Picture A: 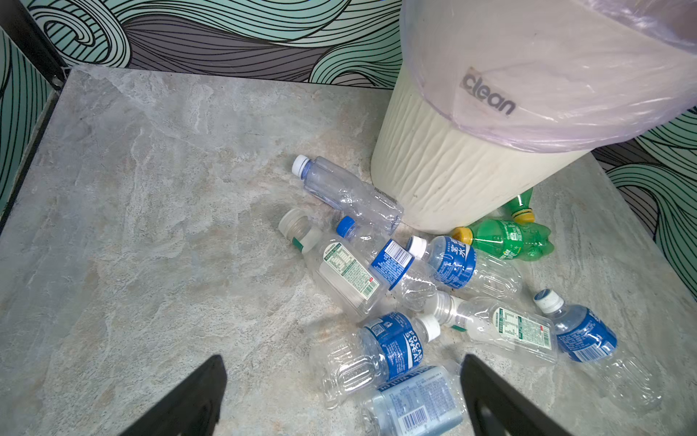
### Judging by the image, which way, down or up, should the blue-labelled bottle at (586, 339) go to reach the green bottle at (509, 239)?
up

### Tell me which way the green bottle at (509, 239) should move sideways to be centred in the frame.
left

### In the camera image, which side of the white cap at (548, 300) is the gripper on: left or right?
left

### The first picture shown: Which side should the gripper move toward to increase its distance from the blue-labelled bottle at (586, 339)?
left

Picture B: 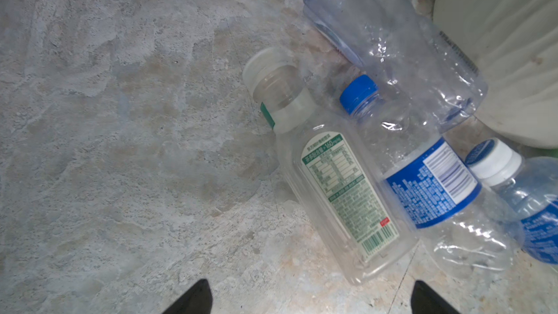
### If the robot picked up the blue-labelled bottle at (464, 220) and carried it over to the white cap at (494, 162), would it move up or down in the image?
up

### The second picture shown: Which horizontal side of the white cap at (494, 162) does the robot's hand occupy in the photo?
left

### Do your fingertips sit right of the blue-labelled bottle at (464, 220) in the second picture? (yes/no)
no

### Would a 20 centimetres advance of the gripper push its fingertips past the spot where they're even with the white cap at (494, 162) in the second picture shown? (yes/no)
yes

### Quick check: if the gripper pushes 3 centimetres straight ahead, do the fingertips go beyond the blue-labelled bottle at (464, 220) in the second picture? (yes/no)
no

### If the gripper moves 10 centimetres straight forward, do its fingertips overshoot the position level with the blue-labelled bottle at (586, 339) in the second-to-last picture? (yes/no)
no

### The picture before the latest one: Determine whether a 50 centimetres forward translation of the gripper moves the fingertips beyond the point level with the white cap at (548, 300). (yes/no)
yes

